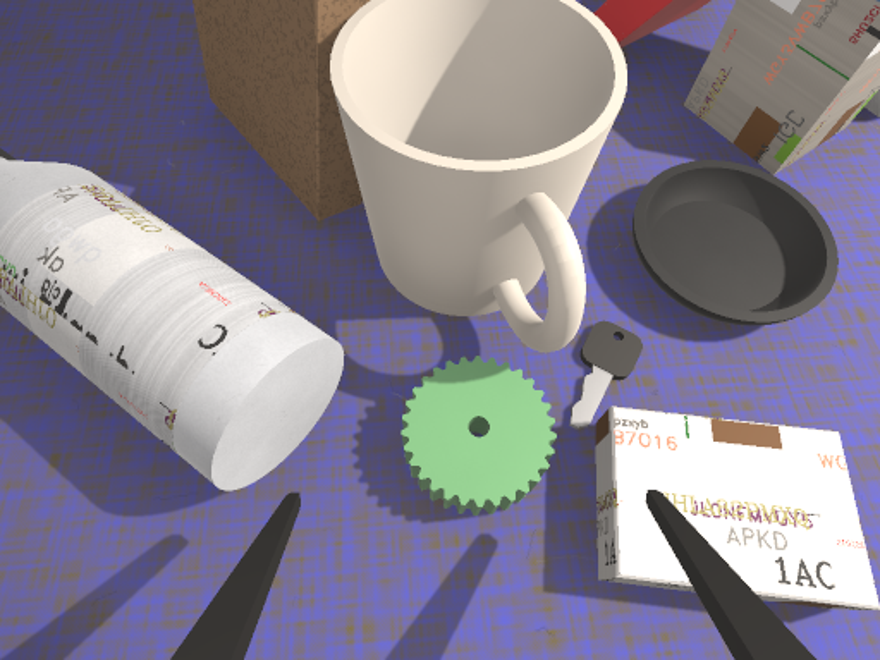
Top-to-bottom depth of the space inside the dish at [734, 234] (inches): 0.5 inches
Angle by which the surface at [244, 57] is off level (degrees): 78 deg
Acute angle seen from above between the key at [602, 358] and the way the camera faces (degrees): 29 deg
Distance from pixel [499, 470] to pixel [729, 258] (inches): 5.4 inches
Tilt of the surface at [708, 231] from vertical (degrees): 90 deg
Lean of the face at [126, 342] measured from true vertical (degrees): 62 deg
